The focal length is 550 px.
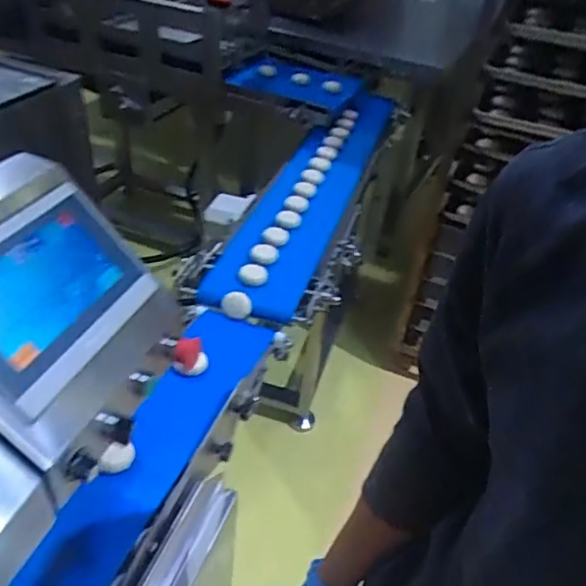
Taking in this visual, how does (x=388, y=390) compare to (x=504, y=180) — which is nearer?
(x=504, y=180)

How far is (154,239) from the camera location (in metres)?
2.212

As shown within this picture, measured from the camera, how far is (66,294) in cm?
53.3

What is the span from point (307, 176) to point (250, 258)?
0.365 meters

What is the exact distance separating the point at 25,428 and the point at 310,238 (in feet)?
2.811

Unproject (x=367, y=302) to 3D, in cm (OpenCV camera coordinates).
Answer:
(29.1, 3.5, 213.2)

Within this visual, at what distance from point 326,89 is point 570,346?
1.482 meters

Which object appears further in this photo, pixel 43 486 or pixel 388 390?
pixel 388 390

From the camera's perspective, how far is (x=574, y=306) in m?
0.249

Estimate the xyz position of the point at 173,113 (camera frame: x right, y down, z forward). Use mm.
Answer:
(-401, -599, 1830)

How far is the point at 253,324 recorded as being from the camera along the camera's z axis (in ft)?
3.517

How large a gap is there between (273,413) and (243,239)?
671 millimetres

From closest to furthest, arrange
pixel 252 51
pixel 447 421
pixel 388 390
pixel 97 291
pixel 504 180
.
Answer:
pixel 504 180, pixel 447 421, pixel 97 291, pixel 252 51, pixel 388 390

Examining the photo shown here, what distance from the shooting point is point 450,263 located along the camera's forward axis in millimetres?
1497

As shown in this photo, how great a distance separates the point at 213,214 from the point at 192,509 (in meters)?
0.848

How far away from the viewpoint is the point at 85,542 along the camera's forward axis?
0.653m

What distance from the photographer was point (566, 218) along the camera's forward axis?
0.264 meters

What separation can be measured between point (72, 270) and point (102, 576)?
36.6 centimetres

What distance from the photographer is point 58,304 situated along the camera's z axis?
523 mm

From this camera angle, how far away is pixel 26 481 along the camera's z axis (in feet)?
1.521

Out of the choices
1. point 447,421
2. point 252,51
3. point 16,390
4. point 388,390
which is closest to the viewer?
point 447,421

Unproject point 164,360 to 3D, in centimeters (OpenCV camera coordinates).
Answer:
(-14.7, 7.8, 62.7)

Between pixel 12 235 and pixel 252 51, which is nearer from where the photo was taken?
pixel 12 235
